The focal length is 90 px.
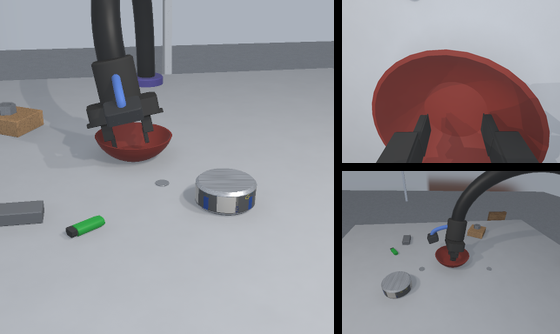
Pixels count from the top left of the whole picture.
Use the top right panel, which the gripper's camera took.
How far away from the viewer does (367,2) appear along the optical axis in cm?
8.9

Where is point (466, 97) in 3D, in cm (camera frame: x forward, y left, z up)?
(9.5, -1.6, -1.6)

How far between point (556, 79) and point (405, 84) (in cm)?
12.8

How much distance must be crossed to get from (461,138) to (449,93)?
59 millimetres

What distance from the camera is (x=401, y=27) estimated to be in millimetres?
90

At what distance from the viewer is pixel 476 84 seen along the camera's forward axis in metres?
0.08

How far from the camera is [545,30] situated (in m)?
0.07

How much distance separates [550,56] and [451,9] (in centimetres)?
8.8

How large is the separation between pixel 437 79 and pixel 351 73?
0.12 meters

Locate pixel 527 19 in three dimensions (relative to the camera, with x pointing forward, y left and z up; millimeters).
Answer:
(67, -56, 46)

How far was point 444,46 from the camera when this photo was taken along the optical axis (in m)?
0.09

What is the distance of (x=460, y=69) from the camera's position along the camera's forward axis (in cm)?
7.2

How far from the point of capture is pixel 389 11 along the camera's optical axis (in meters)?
0.09

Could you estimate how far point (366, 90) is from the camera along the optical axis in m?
0.13

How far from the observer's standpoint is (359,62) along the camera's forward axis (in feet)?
0.38

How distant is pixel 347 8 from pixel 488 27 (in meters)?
0.14

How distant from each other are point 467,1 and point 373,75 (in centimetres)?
12.9

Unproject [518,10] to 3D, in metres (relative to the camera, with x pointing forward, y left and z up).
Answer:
(0.067, -0.050, 0.052)

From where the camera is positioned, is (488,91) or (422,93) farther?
(422,93)
